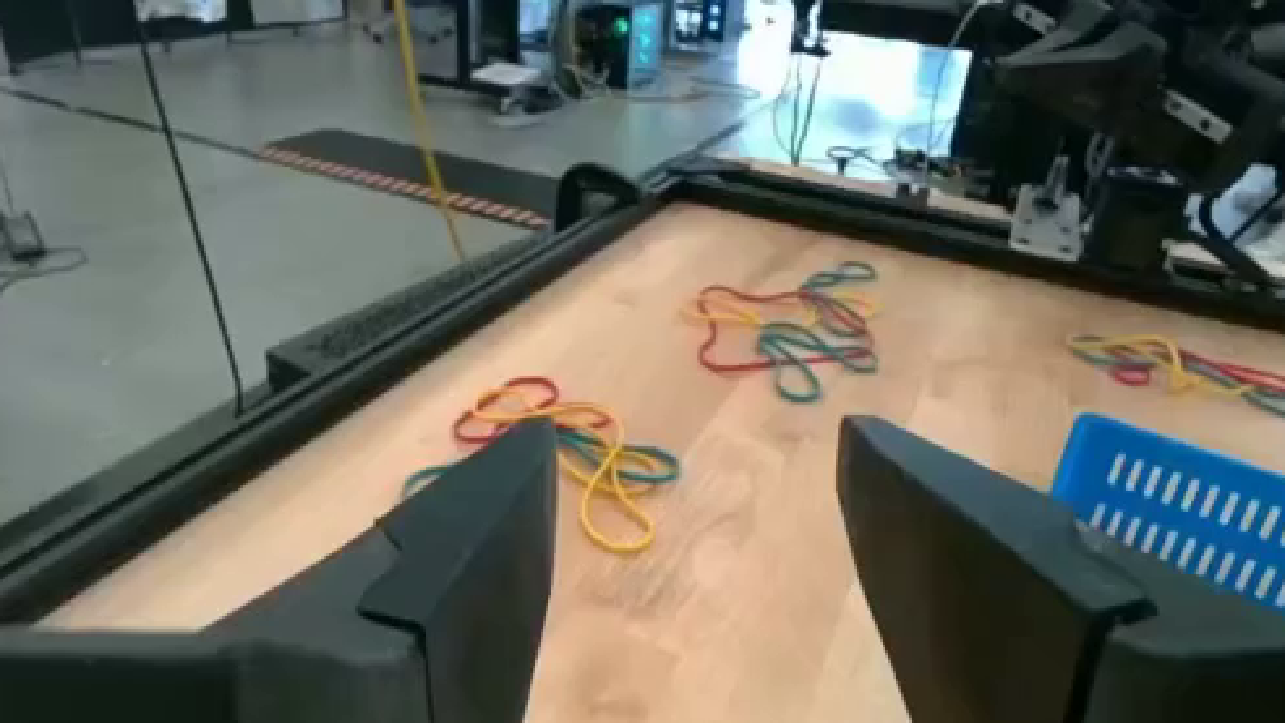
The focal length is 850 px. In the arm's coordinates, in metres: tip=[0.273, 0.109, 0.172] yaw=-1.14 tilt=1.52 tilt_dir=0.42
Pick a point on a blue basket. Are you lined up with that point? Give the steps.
Blue basket: at (1254, 531)
Going straight down, the gripper lands: below the picture
Gap right in the picture ≈ 0.257 m
Gap up in the picture ≈ 0.186 m
Picture right, in the arm's axes = (cos(yaw), sin(yaw)) = (cos(-1.14), sin(-1.14)) = (0.418, -0.909)
Picture up, in the arm's axes = (-sin(yaw), cos(yaw)) = (0.909, 0.418)
Move = gap right × picture right + gap up × picture up = 0.257 × (0.418, -0.909) + 0.186 × (0.909, 0.418) = (0.276, -0.156) m
Goal = tip + move = (0.273, 0.109) + (0.276, -0.156) = (0.549, -0.047) m
Distance to move = √(0.276² + (-0.156)²) = 0.317 m
Lined up (within 0.02 m)? 0.317 ≥ 0.02, so no
